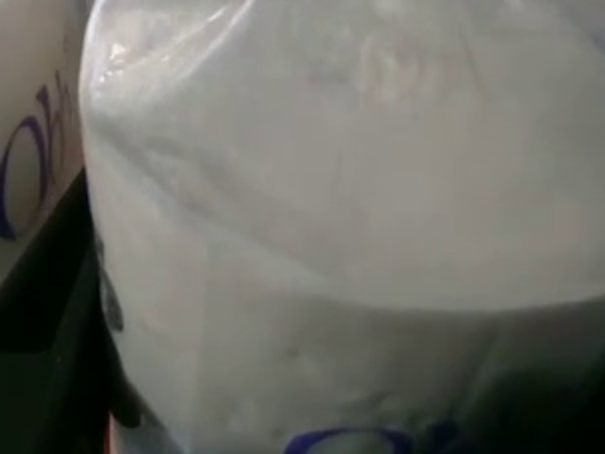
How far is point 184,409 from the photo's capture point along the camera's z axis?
79 mm

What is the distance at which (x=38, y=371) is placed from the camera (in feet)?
0.262

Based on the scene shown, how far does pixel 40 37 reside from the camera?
0.101 metres

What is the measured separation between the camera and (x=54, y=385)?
7.9 cm

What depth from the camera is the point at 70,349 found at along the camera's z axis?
8.3 cm

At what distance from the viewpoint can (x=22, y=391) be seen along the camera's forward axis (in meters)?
0.077

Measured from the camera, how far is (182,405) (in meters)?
0.079

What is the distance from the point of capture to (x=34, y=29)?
0.098 m
